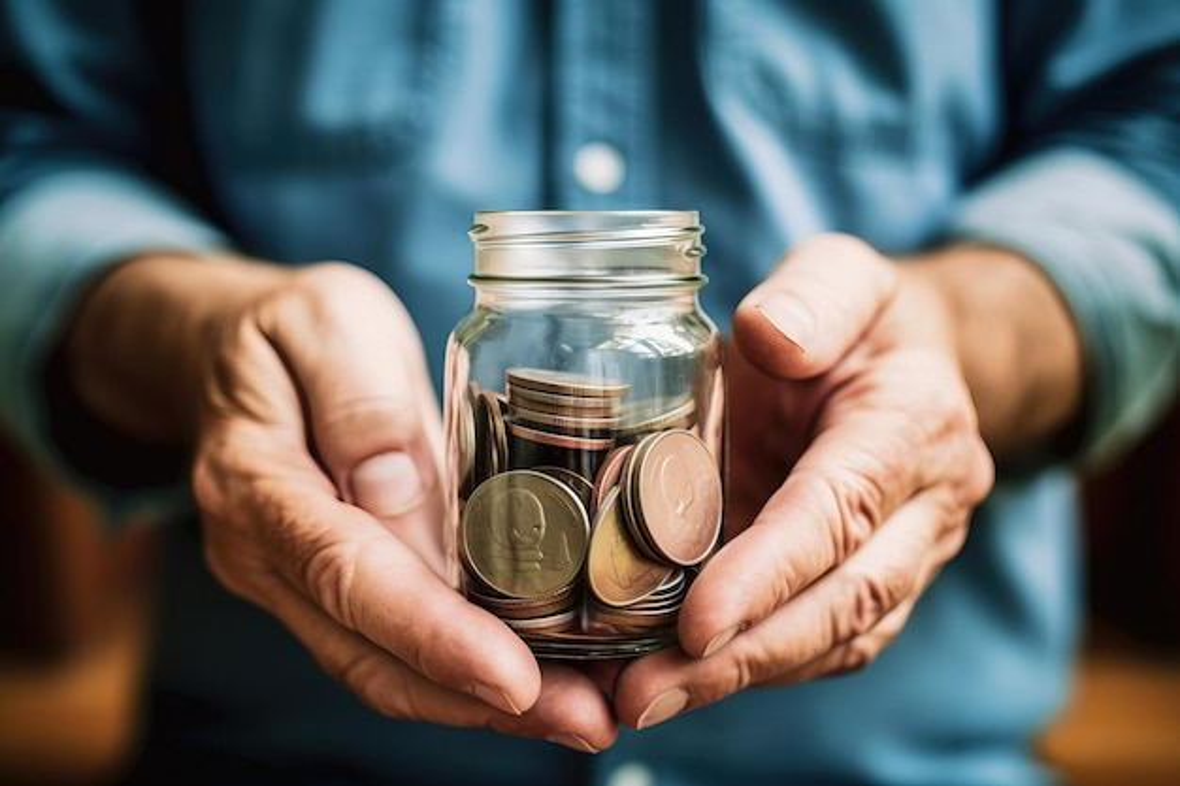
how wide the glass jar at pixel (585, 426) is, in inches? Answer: 2.6 in
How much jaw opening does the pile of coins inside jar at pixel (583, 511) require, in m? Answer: 0.063 m
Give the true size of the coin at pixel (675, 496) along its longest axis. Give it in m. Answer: 0.032 m
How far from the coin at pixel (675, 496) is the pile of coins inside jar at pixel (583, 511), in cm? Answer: 2.3 cm
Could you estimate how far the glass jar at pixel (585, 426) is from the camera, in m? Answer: 0.474 m
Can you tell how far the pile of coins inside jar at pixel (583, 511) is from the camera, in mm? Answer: 464 mm
